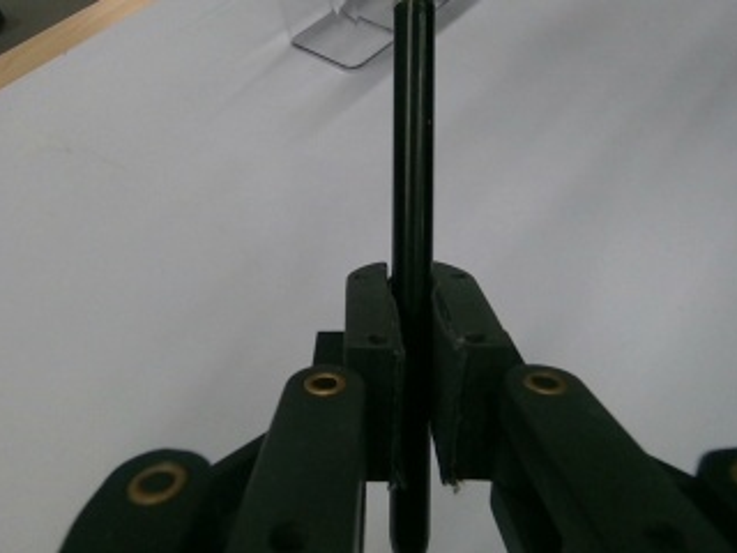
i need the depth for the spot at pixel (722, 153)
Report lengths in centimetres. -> Somewhere near 22.2 centimetres.
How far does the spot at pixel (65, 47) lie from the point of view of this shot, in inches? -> It's roughly 15.0 inches from the lens.
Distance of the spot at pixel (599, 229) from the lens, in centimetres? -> The spot at pixel (599, 229) sits about 20.7 centimetres away.
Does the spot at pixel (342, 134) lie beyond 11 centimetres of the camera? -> Yes.
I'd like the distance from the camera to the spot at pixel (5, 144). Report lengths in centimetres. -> 28.9 centimetres, roughly.
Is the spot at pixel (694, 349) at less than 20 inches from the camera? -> Yes.
